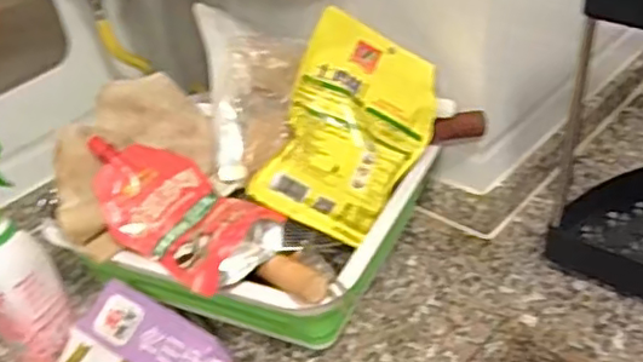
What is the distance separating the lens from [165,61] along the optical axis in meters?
0.979

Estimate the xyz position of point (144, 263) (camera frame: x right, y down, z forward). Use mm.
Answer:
(-171, 80, 694)

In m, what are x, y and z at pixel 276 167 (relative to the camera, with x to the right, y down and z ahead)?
(-0.043, -0.013, 0.684)

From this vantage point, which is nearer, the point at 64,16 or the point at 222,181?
the point at 222,181

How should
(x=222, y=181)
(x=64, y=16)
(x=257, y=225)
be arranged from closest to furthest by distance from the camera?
1. (x=257, y=225)
2. (x=222, y=181)
3. (x=64, y=16)

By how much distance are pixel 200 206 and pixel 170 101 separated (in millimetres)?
127

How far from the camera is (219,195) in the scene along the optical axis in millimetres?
739

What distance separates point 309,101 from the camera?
0.708m

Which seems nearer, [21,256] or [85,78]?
[21,256]

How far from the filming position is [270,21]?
40.99 inches

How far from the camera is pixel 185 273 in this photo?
655 millimetres

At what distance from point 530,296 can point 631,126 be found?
38.3cm

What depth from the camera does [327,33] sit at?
28.68 inches

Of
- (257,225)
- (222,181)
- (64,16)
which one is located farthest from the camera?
(64,16)

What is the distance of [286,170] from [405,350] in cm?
21.7

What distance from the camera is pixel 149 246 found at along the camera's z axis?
69.1 cm

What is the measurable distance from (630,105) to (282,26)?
52.2cm

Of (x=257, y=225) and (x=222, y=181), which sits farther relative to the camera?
(x=222, y=181)

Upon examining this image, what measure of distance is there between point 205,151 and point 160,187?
0.229 ft

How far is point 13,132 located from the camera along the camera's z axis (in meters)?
0.923

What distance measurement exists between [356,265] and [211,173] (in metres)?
0.198

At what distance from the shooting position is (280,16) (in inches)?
40.77

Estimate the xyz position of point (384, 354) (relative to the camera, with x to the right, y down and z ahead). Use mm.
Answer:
(63, 174, 710)
